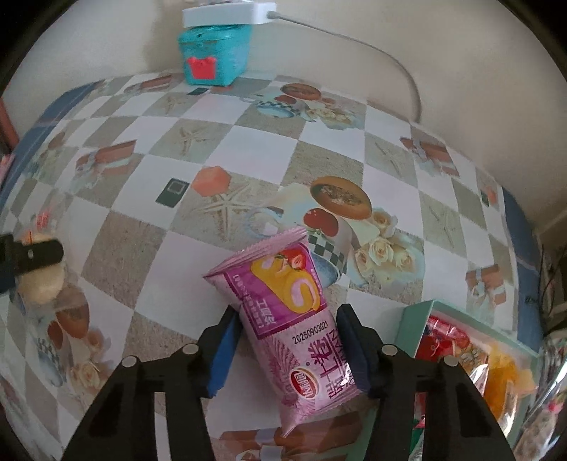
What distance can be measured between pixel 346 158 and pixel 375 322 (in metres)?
0.147

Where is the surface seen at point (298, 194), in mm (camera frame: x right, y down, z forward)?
(9, -43, 165)

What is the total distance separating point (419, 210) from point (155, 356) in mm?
248

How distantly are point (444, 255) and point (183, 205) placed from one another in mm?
231

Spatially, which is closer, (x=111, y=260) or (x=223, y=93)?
(x=111, y=260)

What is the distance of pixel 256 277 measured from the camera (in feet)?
0.319

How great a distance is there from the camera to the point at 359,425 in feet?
0.352

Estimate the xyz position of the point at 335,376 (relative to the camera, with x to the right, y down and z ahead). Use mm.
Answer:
(23, 59, 89)

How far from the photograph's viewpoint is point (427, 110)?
0.759ft

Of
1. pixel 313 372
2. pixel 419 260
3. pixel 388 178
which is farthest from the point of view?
pixel 388 178

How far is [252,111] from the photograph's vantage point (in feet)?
0.656

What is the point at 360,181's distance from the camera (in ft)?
0.596

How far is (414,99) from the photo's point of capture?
224mm

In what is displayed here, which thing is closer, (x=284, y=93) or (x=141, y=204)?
(x=141, y=204)

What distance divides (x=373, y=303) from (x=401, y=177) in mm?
138

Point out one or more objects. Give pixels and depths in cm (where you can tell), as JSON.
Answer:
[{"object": "pale green tray", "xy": [413, 326], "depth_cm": 11.9}, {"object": "red clasp", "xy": [203, 69]}, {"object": "white power strip", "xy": [226, 14]}]

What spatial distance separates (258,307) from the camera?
94 millimetres

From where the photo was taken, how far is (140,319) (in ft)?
0.373
